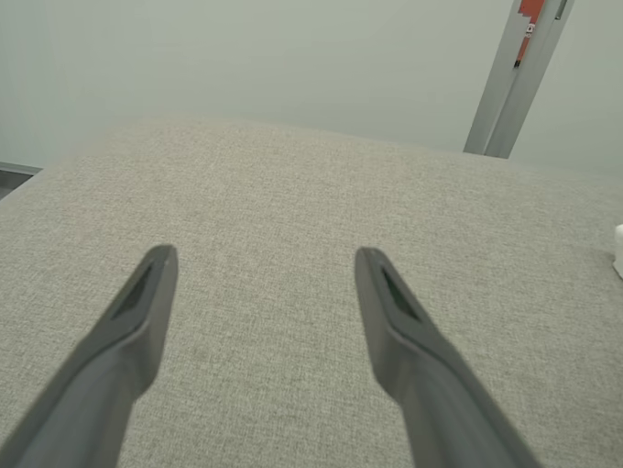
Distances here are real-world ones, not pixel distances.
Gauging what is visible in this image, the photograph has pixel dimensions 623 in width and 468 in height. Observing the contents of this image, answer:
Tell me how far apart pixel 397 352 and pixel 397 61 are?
722 mm

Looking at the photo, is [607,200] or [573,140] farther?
[573,140]

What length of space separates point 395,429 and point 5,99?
37.39 inches

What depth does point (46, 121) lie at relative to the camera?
82.8 centimetres

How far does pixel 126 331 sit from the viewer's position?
0.252 feet

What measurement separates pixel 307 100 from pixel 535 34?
0.348 metres

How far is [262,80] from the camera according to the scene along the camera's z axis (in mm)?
757

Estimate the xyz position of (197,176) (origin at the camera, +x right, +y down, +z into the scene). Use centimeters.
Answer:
(-9.5, -4.8, 36.3)

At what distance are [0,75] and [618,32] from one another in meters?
1.036

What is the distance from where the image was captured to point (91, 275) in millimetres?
256

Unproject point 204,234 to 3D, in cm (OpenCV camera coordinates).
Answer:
(-7.2, 0.0, 29.7)

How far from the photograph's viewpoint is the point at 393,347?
79mm

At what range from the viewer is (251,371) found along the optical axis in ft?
0.716

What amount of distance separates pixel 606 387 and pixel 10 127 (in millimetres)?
1016

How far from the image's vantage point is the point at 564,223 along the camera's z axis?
14.32 inches

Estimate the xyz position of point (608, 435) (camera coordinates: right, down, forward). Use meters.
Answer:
(0.136, 0.093, 0.219)

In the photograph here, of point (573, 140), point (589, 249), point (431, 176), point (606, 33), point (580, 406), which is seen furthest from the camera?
point (573, 140)

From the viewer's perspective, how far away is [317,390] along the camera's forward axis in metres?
0.215

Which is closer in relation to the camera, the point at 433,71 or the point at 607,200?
the point at 607,200

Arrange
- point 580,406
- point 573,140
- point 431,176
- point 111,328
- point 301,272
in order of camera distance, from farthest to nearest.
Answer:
1. point 573,140
2. point 431,176
3. point 301,272
4. point 580,406
5. point 111,328

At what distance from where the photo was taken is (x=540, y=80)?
28.73 inches

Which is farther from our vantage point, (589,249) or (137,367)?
(589,249)

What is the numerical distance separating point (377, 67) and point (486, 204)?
43.6 centimetres
